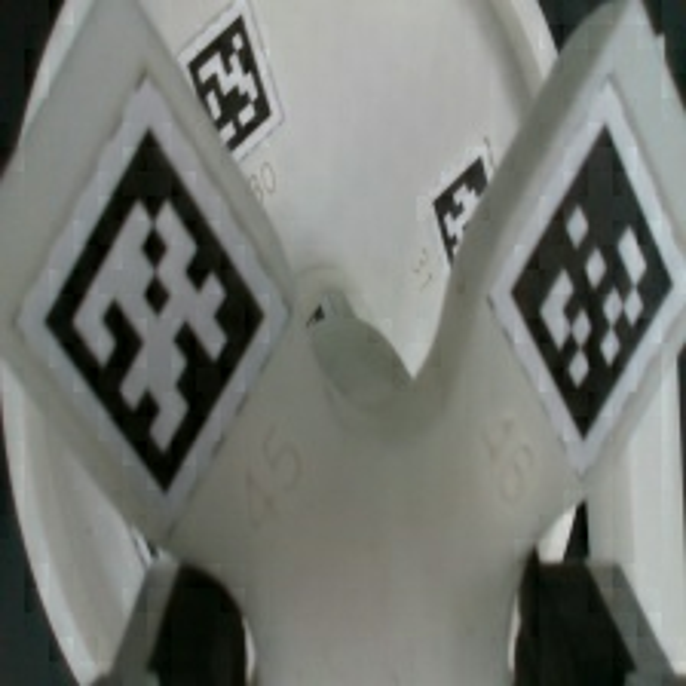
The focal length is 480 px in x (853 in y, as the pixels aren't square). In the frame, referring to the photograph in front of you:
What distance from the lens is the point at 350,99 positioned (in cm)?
17.1

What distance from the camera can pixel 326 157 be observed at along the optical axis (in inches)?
6.33

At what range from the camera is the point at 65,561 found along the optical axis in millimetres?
153

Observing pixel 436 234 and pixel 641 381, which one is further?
pixel 436 234

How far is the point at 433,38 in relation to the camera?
0.173 m

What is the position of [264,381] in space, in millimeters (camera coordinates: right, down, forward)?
(-11, 3, 64)

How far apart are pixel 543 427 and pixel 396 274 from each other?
0.099 metres

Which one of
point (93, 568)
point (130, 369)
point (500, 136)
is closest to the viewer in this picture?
point (130, 369)

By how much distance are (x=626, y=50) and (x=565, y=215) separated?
14 millimetres

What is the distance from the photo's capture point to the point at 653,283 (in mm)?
67

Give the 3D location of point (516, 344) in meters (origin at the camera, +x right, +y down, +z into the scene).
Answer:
(0.023, 0.001, 0.067)

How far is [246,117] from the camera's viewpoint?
0.167 metres

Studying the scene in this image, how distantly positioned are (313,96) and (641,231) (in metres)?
0.122

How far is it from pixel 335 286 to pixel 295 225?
17mm

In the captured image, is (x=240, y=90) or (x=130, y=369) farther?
(x=240, y=90)

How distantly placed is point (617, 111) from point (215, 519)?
2.41 inches

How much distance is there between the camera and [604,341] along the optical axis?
0.068m

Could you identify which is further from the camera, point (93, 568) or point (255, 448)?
point (93, 568)

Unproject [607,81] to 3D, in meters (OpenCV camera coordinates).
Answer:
(0.033, -0.019, 0.062)

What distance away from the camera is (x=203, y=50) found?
6.39 inches

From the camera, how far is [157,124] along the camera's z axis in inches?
2.24

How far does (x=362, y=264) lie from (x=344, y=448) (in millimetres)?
99

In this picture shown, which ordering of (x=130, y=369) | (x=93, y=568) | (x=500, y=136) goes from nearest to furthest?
(x=130, y=369)
(x=93, y=568)
(x=500, y=136)
